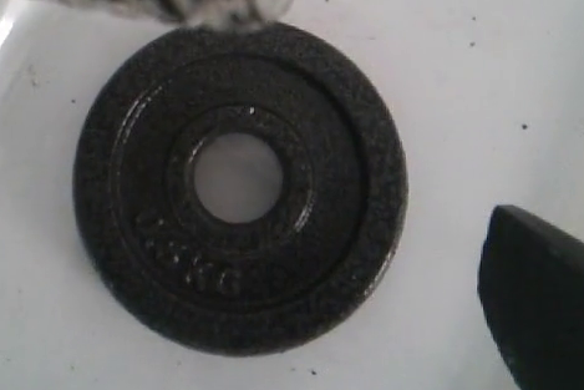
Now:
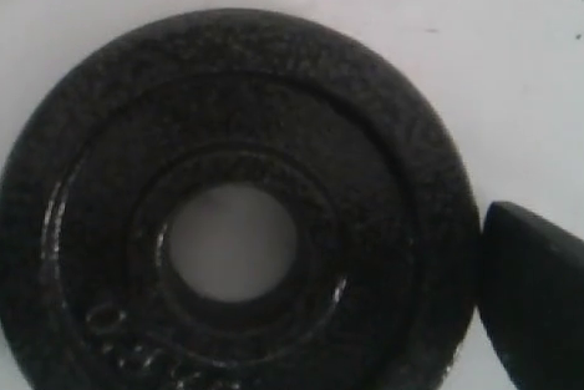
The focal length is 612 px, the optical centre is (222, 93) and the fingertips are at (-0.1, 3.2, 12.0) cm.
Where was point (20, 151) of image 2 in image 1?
[99, 102]
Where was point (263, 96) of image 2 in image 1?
[259, 72]
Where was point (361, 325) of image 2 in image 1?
[325, 234]
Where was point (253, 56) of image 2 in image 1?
[251, 43]
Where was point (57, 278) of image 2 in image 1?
[118, 191]
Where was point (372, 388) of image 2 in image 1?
[333, 275]
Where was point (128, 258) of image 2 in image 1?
[167, 178]
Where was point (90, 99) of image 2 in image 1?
[145, 70]
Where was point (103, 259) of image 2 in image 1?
[150, 180]
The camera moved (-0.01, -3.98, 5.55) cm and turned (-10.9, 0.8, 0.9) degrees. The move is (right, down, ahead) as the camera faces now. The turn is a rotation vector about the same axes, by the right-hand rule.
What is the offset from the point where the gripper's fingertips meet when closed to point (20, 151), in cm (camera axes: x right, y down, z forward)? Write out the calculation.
Match in image 1: (99, 102)
Lens distortion: small
Without the rotation = (99, 102) rotated by (10.9, -0.8, -0.9) degrees = (87, -14)
Shift in y = -14 - 151 = -165 px
Pixels from centre = -14 - 93 = -107 px
Depth = (focal length * move down - pixels from centre * move ahead) / shift = (612 * (-3.98) - (-107) * 5.55) / (-165) = (-2435.76 - (-593.85)) / (-165) = -1841.91 / (-165) = 11.2 cm
Right of the camera = (x - centre x) * depth / focal length = (20 - 222) * 11.2 / 612 = -3.7 cm
Down from the camera = (y - centre y) * depth / focal length = (151 - 93) * 11.2 / 612 = 1.1 cm
Offset = (right, down, depth) - fingertips = (-3.7, 1.1, 11.2) - (-0.1, 3.2, 12.0) = (-3.6, -2.1, -0.8) cm
Would the fingertips close on that exact spot? no
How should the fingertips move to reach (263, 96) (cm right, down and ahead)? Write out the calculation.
Match in image 1: (259, 72)
Lens distortion: small
Without the rotation = (259, 72) rotated by (10.9, -0.8, -0.9) degrees = (250, -47)
Shift in y = -47 - 96 = -143 px
Pixels from centre = -47 - 93 = -140 px
Depth = (focal length * move down - pixels from centre * move ahead) / shift = (612 * (-3.98) - (-140) * 5.55) / (-143) = (-2435.76 - (-777)) / (-143) = -1658.76 / (-143) = 11.6 cm
Right of the camera = (x - centre x) * depth / focal length = (263 - 222) * 11.6 / 612 = 0.8 cm
Down from the camera = (y - centre y) * depth / focal length = (96 - 93) * 11.6 / 612 = 0.1 cm
Offset = (right, down, depth) - fingertips = (0.8, 0.1, 11.6) - (-0.1, 3.2, 12.0) = (0.9, -3.1, -0.4) cm
Would the fingertips close on that exact spot? no
